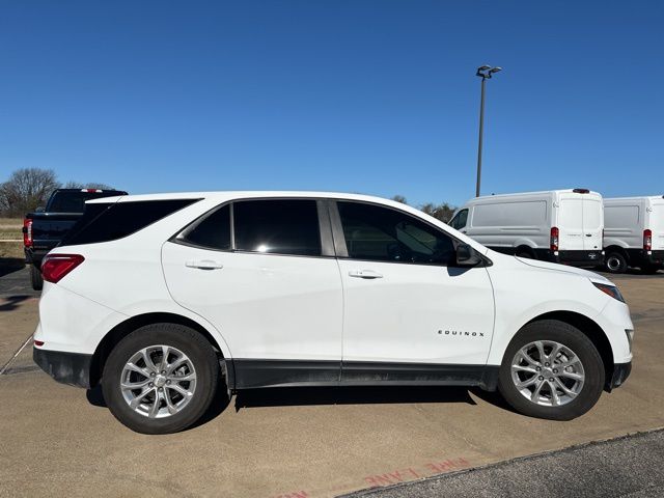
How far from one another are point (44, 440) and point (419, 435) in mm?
2624

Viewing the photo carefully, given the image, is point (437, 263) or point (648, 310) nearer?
point (437, 263)

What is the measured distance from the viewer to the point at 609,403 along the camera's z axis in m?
4.09

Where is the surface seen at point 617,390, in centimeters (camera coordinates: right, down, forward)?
(263, 130, 439)

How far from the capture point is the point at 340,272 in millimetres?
3439

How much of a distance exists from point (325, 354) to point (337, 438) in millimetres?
592

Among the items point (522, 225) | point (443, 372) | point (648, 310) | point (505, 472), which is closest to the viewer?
point (505, 472)

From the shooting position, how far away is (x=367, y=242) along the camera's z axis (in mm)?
3635

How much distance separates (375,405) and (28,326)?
5097mm

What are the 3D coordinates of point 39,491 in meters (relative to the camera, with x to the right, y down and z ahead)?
(-1.65, 1.37, 2.69)

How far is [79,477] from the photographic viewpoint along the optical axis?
2.84 meters

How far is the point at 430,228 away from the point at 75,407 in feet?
10.4

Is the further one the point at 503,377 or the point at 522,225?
the point at 522,225

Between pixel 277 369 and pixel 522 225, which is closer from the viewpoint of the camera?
pixel 277 369

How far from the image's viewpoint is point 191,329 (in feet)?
11.1

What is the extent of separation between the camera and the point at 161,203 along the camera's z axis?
357cm

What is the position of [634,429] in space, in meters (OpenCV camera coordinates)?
(2.28, 1.35, 3.59)

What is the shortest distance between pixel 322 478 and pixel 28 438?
2097 millimetres

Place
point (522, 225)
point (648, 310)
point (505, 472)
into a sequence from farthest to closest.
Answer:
1. point (522, 225)
2. point (648, 310)
3. point (505, 472)

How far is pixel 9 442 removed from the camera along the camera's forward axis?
324cm

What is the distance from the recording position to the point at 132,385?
131 inches

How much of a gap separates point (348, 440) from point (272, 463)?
580mm

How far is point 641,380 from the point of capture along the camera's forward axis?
470 cm
